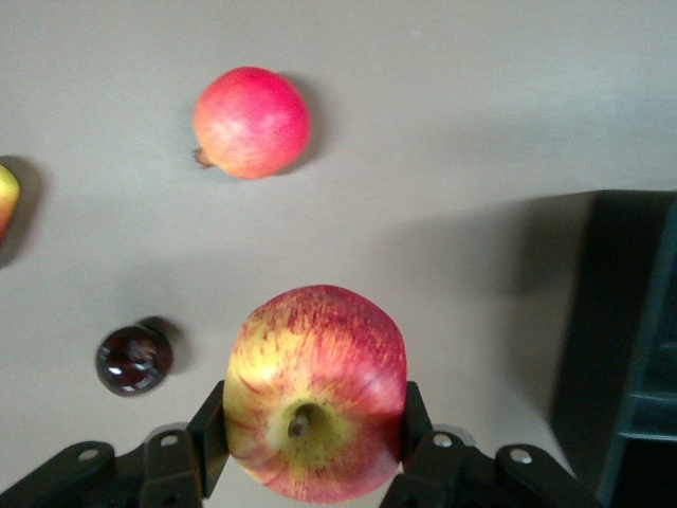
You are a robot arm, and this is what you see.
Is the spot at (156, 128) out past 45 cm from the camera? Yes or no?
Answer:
No
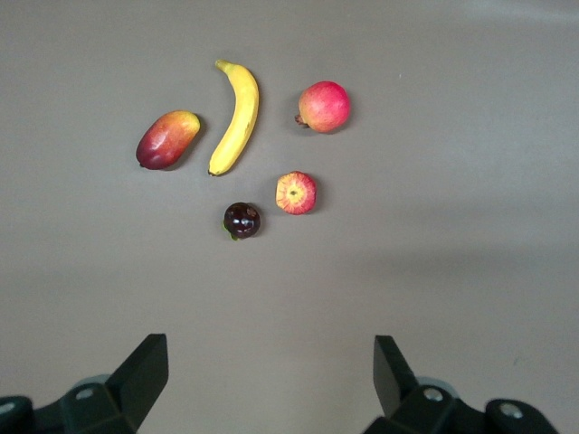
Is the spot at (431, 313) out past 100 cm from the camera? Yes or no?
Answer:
No
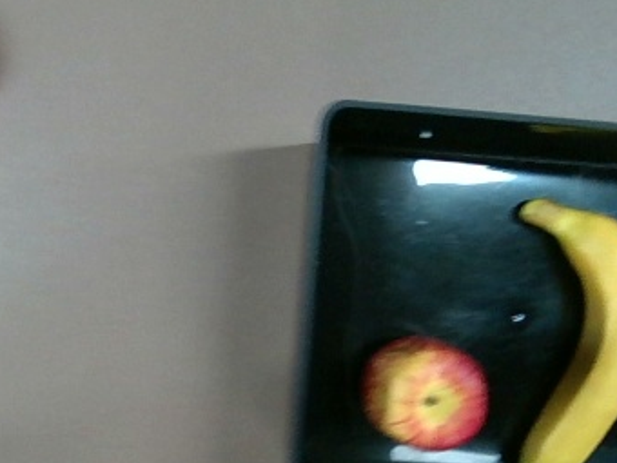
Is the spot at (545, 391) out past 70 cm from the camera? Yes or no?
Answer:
No
